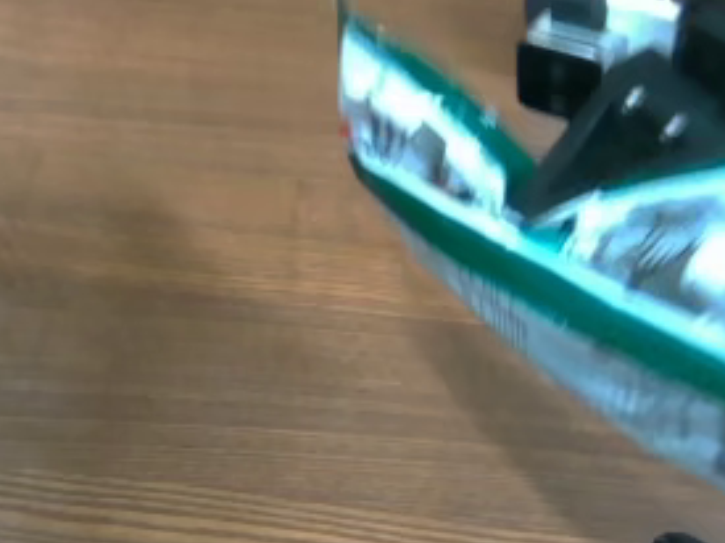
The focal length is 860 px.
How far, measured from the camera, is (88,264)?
46.6 centimetres

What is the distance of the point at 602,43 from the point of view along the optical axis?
14.83 inches

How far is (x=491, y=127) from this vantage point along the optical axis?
1.094 feet

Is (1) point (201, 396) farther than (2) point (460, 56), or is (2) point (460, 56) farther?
(2) point (460, 56)

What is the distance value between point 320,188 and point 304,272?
0.071m

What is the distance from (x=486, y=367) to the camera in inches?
19.46

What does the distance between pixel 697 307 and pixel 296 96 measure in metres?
0.382

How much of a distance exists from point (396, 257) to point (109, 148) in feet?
0.630

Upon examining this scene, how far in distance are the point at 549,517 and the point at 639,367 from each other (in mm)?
173

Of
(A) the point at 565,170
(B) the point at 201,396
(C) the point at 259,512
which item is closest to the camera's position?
(A) the point at 565,170

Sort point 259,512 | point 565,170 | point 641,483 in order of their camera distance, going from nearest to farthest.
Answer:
1. point 565,170
2. point 259,512
3. point 641,483

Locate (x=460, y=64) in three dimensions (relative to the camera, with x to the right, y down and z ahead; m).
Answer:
(0.071, -0.157, 0.668)

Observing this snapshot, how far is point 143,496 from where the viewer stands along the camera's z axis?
39.2cm

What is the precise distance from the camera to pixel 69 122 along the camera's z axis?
532mm

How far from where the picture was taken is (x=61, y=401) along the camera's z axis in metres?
0.410

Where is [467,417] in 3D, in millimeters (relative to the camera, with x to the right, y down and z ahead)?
(54, 78, 469)

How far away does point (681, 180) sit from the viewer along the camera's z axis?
0.278 m

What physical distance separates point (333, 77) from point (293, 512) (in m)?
0.334

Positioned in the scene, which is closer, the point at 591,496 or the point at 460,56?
the point at 591,496

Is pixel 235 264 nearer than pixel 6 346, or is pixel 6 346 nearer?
pixel 6 346

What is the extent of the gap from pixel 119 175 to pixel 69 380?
0.151m

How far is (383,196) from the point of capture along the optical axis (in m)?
0.371

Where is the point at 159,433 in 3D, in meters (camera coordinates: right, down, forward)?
(-0.101, 0.080, 0.414)
